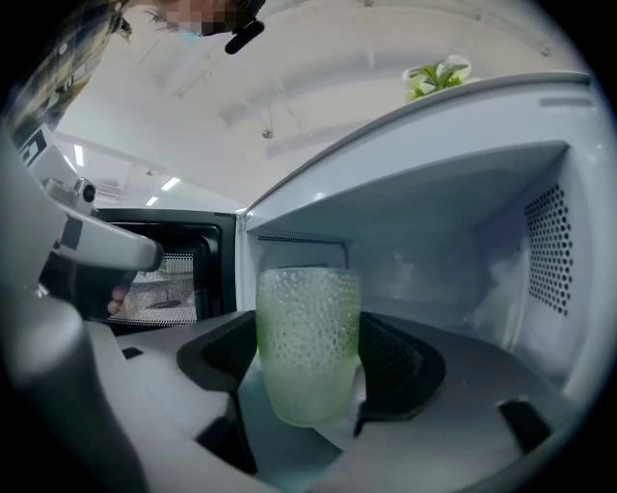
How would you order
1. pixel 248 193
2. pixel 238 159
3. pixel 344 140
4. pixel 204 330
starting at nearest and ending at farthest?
pixel 204 330
pixel 344 140
pixel 238 159
pixel 248 193

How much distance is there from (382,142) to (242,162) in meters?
3.720

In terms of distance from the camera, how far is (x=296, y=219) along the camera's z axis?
14.4 centimetres

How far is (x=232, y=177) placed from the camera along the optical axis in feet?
9.348

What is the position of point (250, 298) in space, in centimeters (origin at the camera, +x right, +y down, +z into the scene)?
(-9.0, 8.5, 20.5)

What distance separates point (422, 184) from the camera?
6.1cm

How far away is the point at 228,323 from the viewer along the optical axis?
0.202ft

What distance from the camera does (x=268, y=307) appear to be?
0.074m

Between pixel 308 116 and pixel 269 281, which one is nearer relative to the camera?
pixel 269 281

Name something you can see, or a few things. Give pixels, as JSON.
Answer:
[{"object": "pale green dimpled glass cup", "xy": [308, 341]}]

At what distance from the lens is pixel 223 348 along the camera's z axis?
0.050 meters

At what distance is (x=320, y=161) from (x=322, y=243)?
9.31 inches

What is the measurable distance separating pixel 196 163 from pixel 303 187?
10.268ft

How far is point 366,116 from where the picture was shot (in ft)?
7.535

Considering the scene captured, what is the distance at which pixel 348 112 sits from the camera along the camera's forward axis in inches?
88.15

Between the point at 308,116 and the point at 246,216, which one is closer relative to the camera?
the point at 246,216

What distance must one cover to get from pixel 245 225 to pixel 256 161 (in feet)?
12.652

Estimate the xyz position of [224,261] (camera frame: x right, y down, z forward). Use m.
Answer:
(-0.122, 0.026, 0.191)
